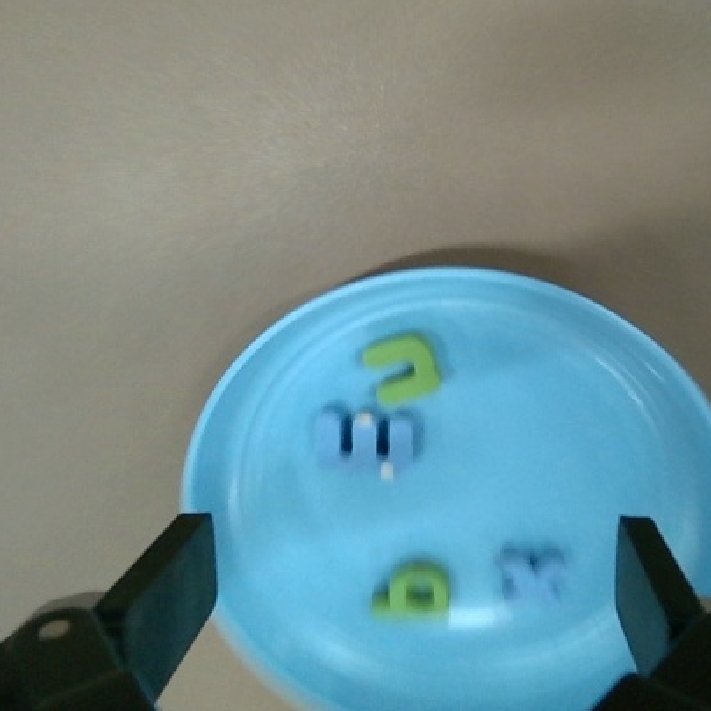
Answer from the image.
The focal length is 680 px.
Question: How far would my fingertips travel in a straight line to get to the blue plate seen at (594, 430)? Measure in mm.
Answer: 106 mm

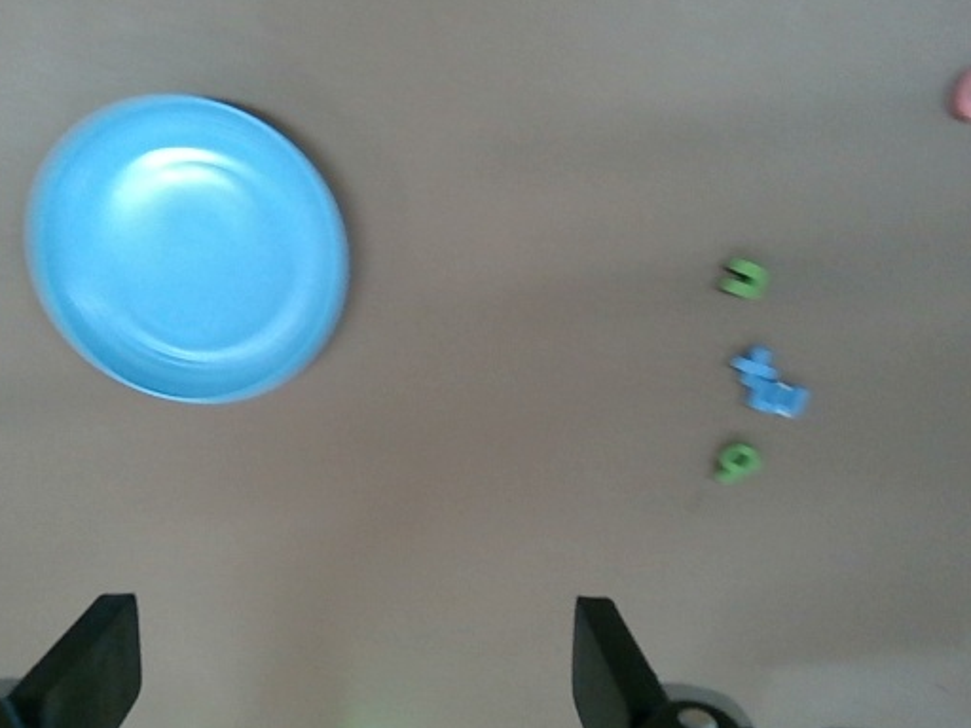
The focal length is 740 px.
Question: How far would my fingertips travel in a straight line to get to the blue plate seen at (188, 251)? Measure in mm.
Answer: 379 mm

